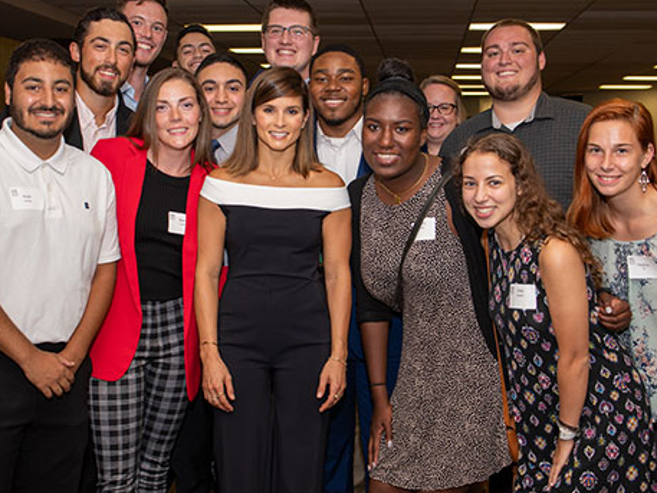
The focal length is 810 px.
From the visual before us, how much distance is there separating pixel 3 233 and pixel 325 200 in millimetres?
1006

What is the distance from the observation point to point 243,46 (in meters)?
13.7

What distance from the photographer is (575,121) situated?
3.31 metres

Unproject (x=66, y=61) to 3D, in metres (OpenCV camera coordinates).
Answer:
(-0.83, -0.59, 2.57)

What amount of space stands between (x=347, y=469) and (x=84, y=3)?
8.54 metres

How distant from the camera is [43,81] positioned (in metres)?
2.49

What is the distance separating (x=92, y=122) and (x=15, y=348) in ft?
4.06

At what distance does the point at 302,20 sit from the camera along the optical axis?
149 inches

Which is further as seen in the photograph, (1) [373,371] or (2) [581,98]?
(2) [581,98]

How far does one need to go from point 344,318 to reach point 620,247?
2.96 feet

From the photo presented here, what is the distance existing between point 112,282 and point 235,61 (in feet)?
4.10

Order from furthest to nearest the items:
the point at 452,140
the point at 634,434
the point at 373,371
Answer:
the point at 452,140 > the point at 373,371 > the point at 634,434

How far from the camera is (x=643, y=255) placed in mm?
2510

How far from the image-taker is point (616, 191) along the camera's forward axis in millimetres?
2505

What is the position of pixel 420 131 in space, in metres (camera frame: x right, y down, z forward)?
(0.31, -0.39, 2.80)

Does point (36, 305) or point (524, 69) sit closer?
point (36, 305)

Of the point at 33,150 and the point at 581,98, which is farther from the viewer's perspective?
the point at 581,98

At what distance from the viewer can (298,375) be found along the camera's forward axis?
264cm

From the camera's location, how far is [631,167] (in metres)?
2.49

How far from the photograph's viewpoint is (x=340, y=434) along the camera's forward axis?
3211 millimetres

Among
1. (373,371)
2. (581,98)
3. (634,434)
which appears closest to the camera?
(634,434)

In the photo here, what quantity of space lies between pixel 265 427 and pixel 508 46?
186 cm

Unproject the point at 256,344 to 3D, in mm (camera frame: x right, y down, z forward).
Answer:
(-232, 316, 2615)
